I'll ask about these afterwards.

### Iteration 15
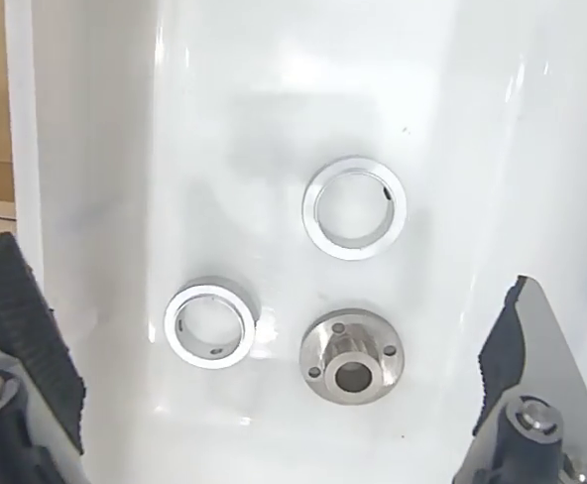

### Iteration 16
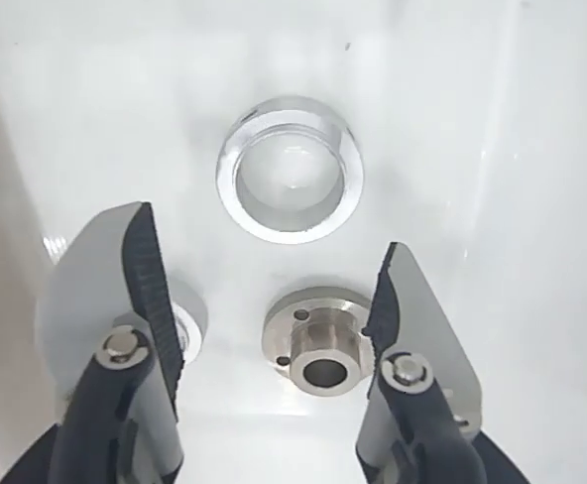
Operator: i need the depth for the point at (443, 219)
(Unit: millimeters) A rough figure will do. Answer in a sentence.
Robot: It's 183mm away.
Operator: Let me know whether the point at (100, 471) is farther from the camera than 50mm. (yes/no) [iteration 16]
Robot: yes
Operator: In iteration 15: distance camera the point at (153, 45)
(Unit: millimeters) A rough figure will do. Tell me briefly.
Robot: About 219mm from the camera.
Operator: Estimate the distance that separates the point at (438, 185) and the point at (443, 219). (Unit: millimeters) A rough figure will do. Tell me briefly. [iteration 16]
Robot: Around 15mm, point to point.
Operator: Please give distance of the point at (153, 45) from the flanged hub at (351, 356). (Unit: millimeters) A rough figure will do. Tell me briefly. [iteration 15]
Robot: ~178mm
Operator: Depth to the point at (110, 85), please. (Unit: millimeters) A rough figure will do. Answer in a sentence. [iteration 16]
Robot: The camera is 157mm from the point at (110, 85).
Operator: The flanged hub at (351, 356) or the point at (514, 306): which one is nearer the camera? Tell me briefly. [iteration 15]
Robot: the point at (514, 306)
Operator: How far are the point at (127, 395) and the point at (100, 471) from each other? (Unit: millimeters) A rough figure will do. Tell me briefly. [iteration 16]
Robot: Close to 14mm.
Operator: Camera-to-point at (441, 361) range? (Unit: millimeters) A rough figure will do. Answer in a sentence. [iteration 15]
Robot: I'd estimate 262mm.
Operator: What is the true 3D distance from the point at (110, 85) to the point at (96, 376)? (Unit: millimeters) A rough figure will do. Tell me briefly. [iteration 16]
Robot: Close to 111mm.
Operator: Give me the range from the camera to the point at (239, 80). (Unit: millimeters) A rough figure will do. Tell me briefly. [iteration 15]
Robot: 225mm, roughly.
